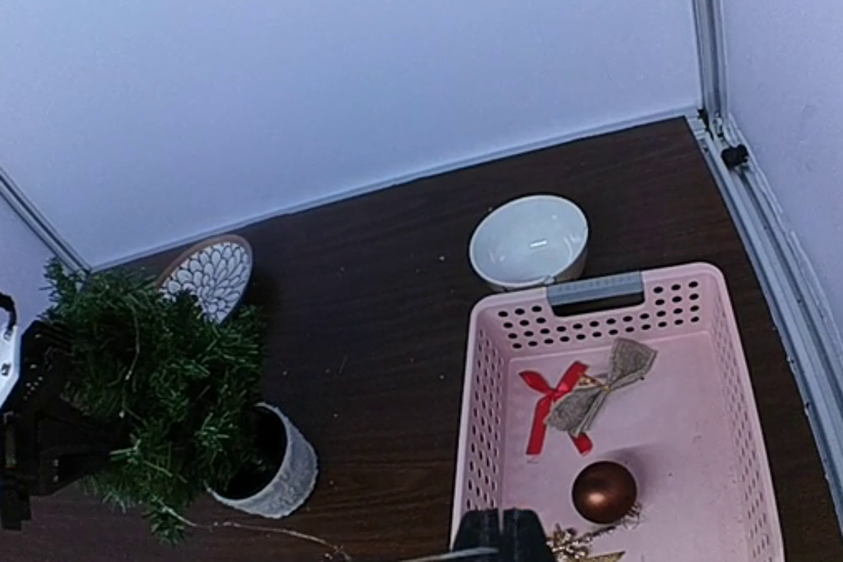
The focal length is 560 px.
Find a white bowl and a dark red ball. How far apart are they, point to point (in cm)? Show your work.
White bowl: pixel (527, 244), depth ≈ 58.4 cm
Dark red ball: pixel (605, 488), depth ≈ 36.8 cm
Offset in the image plane ≈ 17.6 cm
Depth offset = 58.4 − 36.8 = 21.6 cm
Straight-line distance = √(offset in the image plane² + depth offset²) = √(17.6² + 21.6²) = 27.9 cm
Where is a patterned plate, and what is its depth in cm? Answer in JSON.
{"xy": [214, 269], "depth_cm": 75.5}
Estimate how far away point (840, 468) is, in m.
0.37
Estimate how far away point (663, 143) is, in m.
0.68
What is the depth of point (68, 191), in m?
0.81
